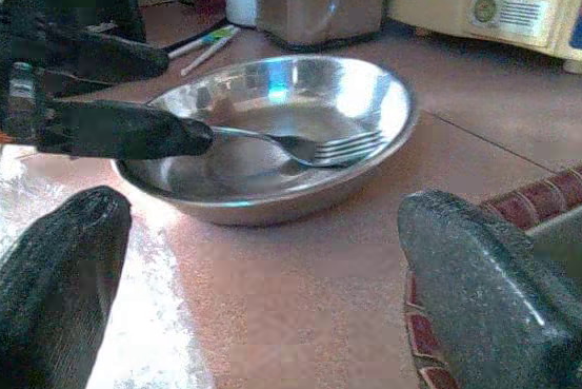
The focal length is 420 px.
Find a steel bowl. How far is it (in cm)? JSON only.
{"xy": [314, 97], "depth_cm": 27.5}
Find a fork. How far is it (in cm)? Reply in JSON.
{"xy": [342, 151], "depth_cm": 23.8}
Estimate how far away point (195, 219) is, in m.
0.21
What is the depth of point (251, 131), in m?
0.28
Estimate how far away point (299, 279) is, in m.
0.17
